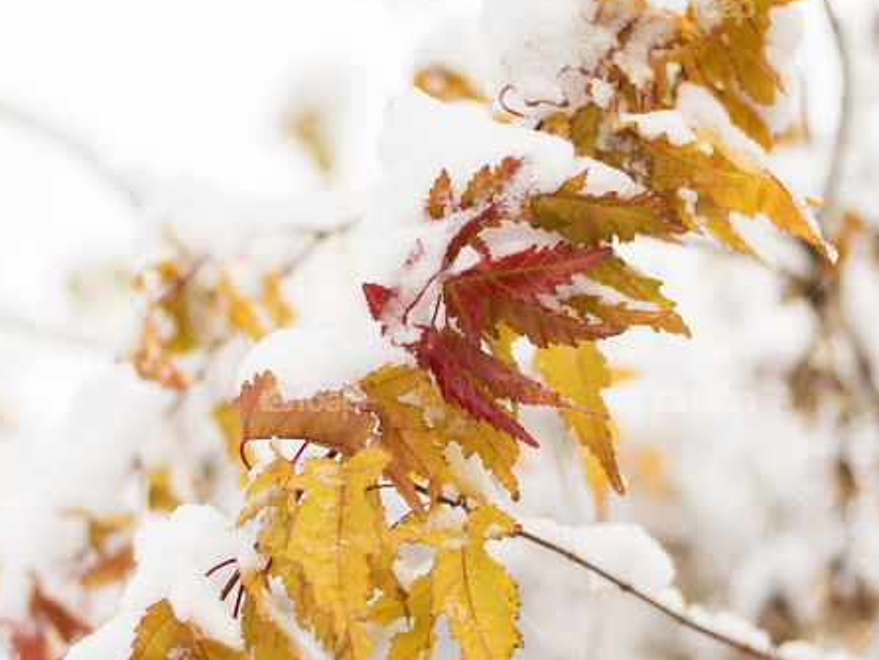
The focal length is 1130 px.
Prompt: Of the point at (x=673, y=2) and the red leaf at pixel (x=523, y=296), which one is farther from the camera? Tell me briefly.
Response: The point at (x=673, y=2).

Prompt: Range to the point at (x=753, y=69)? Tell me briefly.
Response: Around 29.8 cm.

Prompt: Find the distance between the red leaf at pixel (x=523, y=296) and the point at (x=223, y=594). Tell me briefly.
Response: Approximately 9.6 cm.

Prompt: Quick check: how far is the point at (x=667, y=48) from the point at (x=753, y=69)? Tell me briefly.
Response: Just about 2.7 cm.

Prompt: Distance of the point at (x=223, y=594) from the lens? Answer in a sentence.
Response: The camera is 26.6 cm from the point at (x=223, y=594).

